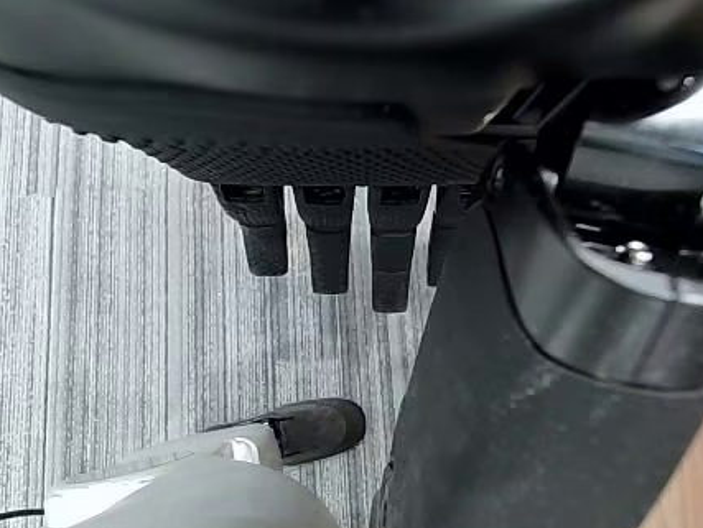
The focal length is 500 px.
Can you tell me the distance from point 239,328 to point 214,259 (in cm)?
8.7

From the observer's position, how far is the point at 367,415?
57.0 centimetres

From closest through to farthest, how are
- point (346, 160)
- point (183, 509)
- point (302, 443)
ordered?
point (346, 160) < point (183, 509) < point (302, 443)

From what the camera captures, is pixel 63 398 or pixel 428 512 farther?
pixel 63 398

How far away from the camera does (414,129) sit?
0.060m

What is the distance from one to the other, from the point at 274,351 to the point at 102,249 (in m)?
0.226

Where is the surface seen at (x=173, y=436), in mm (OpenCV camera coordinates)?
(-192, 188, 551)

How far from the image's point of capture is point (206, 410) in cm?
55.8

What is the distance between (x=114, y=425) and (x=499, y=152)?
0.584 meters

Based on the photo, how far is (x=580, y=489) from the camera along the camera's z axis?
2.39 inches

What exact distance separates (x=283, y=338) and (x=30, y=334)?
0.883ft

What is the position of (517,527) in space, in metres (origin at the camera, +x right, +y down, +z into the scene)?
(0.023, 0.036, 0.068)

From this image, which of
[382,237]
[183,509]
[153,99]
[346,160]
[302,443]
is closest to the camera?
[153,99]

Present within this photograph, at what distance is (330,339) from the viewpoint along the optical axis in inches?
23.01

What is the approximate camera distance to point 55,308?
566 millimetres

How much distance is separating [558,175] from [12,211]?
667mm

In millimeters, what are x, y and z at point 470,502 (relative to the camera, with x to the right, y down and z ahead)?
(17, 34, 70)

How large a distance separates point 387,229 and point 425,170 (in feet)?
0.207

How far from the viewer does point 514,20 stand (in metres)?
0.047

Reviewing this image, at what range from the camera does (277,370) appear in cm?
57.3

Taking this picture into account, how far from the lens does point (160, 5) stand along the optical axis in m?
0.049

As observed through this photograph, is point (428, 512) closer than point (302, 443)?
Yes

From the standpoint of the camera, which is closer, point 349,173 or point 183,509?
point 349,173
